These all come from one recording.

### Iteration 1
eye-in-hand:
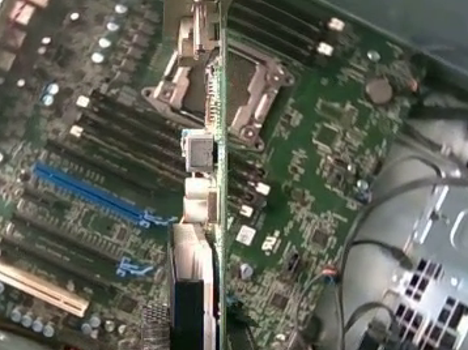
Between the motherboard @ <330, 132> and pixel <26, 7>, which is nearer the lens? For pixel <26, 7> versus the motherboard @ <330, 132>, closer to the camera is pixel <26, 7>.
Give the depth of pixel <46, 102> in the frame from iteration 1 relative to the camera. The range from the camera to pixel <46, 102> in the frame from iteration 1 is 37.1 cm.
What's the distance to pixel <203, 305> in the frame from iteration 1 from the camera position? Pixel <203, 305> in the frame from iteration 1 has a depth from the camera of 12.8 cm.

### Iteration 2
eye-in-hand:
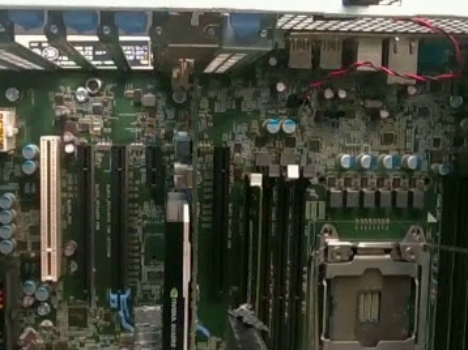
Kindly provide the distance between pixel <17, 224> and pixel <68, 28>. Pixel <17, 224> and pixel <68, 28> sit about 15.4 cm from each other.
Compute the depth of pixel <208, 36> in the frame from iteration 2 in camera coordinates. Pixel <208, 36> in the frame from iteration 2 sits 19.7 cm from the camera.
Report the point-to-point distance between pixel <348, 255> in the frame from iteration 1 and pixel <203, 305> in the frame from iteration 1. The actual distance between pixel <348, 255> in the frame from iteration 1 and pixel <203, 305> in the frame from iteration 1 is close to 31.6 cm.
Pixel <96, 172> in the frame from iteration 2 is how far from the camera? The camera sees pixel <96, 172> in the frame from iteration 2 at a depth of 30.5 cm.
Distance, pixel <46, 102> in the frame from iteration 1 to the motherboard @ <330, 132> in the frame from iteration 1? Pixel <46, 102> in the frame from iteration 1 and the motherboard @ <330, 132> in the frame from iteration 1 are 21.8 cm apart.
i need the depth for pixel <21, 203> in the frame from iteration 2 The camera is separated from pixel <21, 203> in the frame from iteration 2 by 29.9 cm.
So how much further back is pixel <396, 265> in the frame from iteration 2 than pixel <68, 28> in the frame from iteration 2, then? Seen from the camera, pixel <396, 265> in the frame from iteration 2 lies further off than pixel <68, 28> in the frame from iteration 2 by about 14.1 cm.
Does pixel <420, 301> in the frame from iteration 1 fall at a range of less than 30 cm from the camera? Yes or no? no
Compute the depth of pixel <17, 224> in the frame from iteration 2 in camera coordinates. The distance between the lens and pixel <17, 224> in the frame from iteration 2 is 30.0 cm.
